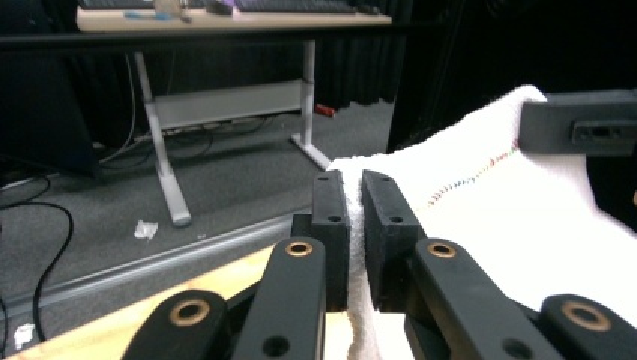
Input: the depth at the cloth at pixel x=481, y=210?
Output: That's 121 millimetres.
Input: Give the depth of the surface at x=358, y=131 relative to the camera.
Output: It's about 2102 millimetres away.
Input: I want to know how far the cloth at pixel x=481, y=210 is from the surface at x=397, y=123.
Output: roughly 1404 millimetres
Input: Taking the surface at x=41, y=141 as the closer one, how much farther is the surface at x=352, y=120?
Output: It's 967 millimetres deeper.
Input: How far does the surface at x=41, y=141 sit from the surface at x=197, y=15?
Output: Best guess: 836 millimetres.
